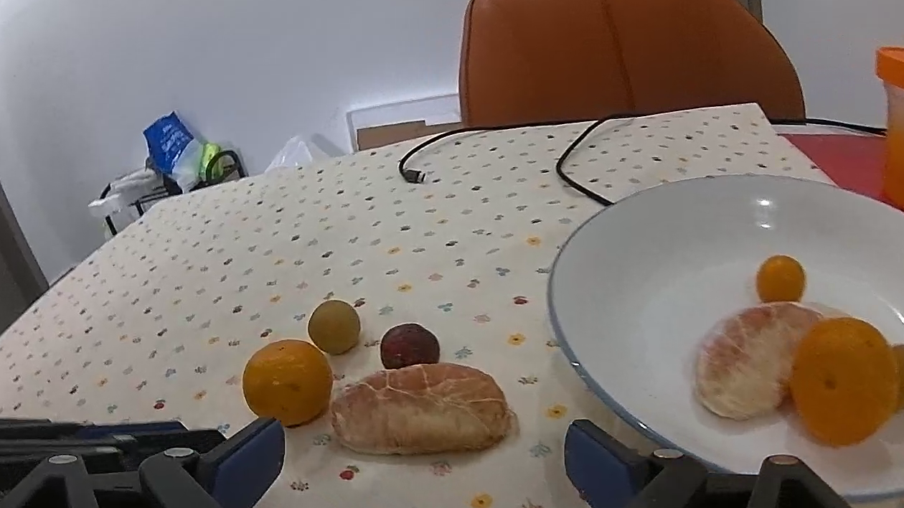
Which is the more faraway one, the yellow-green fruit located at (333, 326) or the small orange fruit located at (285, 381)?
yellow-green fruit

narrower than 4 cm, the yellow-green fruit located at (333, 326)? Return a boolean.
true

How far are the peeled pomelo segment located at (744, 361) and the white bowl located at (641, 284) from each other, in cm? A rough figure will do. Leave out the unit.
7

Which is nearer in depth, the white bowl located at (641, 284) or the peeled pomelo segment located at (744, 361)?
peeled pomelo segment

